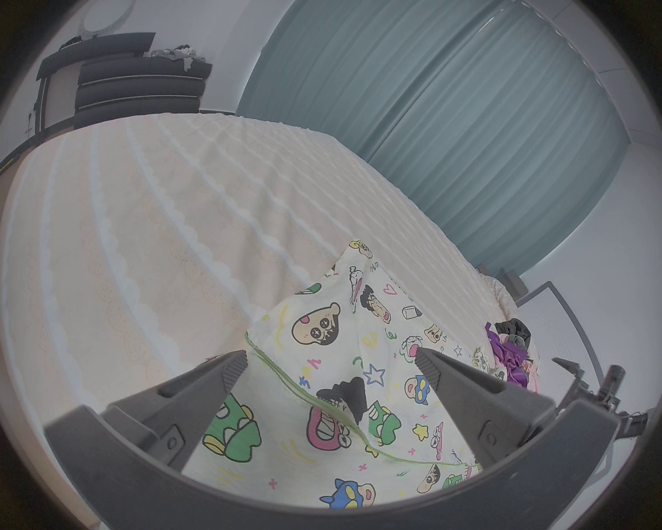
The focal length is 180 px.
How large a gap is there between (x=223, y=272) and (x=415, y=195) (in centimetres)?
146.5

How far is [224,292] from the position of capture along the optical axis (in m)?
0.15

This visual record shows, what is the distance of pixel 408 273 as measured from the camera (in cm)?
37.4

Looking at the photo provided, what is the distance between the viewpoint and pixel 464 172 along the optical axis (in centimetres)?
103.2

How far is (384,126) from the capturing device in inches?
43.47

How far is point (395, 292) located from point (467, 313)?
36.4 cm

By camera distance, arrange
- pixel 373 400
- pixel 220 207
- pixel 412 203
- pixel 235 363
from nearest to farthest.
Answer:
1. pixel 235 363
2. pixel 373 400
3. pixel 220 207
4. pixel 412 203

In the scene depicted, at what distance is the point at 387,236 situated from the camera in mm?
430

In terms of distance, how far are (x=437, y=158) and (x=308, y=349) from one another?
4.915 ft

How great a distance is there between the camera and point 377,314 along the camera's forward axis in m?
0.23

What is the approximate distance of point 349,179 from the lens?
56.9 cm

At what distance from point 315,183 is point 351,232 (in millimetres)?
160

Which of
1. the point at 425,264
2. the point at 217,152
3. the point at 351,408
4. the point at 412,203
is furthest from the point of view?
the point at 412,203

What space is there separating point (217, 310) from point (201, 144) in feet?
1.12

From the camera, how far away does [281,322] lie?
156 mm

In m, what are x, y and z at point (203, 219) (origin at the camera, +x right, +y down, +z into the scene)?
(-0.145, -0.052, 0.177)

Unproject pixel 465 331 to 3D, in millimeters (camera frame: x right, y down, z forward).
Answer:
(350, 170, 378)

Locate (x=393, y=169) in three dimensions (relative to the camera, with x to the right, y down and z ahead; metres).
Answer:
(0.489, -0.742, 1.247)

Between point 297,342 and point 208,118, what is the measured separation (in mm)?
604

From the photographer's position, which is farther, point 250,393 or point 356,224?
point 356,224

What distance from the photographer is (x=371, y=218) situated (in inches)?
17.56

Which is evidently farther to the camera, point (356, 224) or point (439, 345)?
point (356, 224)

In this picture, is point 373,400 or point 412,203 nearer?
point 373,400
